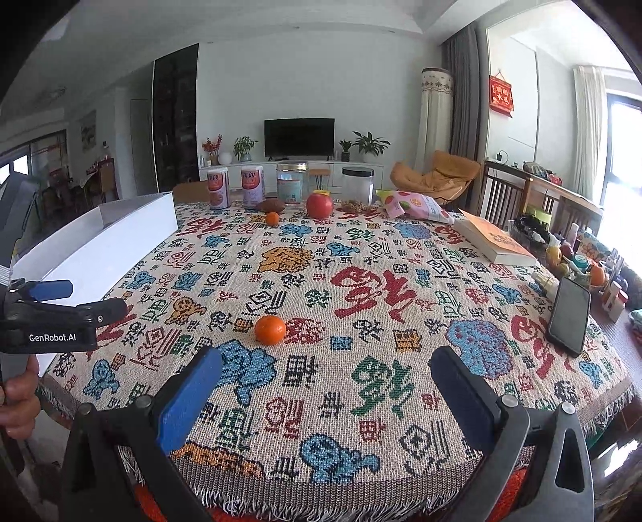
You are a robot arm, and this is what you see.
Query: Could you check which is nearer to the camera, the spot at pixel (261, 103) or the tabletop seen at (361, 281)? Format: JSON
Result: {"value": "tabletop seen at (361, 281)"}
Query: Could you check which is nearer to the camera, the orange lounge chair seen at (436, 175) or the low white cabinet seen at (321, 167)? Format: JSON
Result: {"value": "orange lounge chair"}
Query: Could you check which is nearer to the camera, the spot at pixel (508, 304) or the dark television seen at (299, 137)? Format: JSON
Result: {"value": "spot at pixel (508, 304)"}
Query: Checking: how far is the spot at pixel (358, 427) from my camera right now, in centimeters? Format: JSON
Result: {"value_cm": 17.3}
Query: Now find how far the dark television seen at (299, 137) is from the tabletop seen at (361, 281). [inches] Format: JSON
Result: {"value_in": 112.7}
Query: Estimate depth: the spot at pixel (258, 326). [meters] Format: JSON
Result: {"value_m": 0.245}
